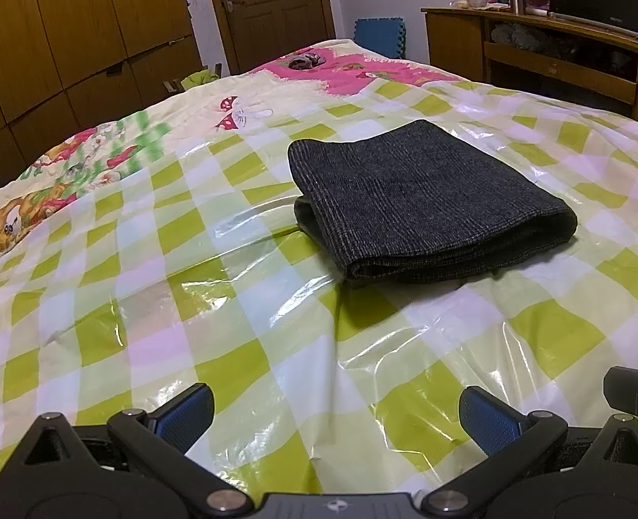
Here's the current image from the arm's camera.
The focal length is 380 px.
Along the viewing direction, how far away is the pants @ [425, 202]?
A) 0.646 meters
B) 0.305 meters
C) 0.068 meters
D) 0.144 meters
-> B
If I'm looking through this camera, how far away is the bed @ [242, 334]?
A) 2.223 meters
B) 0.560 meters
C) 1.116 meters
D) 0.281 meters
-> D
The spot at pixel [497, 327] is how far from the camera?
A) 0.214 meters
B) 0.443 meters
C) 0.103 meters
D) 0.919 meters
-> A
